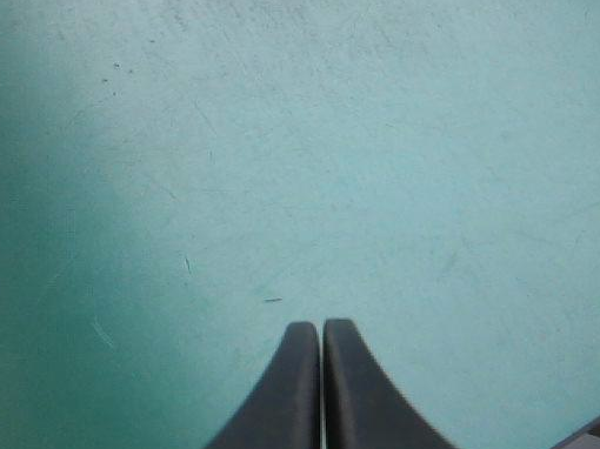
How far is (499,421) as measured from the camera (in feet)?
0.977

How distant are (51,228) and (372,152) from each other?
0.190 meters

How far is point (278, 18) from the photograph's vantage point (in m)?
0.400

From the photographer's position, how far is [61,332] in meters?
0.303

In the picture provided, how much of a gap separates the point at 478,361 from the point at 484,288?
4.1cm

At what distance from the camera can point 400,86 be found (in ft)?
1.254

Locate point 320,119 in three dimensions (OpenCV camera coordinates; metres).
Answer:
(0.013, -0.067, 0.367)

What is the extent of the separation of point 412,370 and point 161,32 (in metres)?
0.267

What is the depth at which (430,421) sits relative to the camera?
0.295 metres

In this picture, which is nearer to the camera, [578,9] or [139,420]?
[139,420]

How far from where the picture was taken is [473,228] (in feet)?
1.121

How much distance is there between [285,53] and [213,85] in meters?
0.054

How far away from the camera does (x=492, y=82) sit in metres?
0.388

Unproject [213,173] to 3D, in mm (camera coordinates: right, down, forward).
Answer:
(-51, -30, 346)

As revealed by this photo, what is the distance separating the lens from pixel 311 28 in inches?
15.67

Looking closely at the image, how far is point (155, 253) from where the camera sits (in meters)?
0.323

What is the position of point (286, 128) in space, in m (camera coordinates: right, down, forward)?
(-0.008, -0.060, 0.363)

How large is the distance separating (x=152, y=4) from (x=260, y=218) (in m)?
0.177

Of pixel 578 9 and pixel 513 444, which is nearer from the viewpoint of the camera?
pixel 513 444

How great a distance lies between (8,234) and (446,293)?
0.793 feet
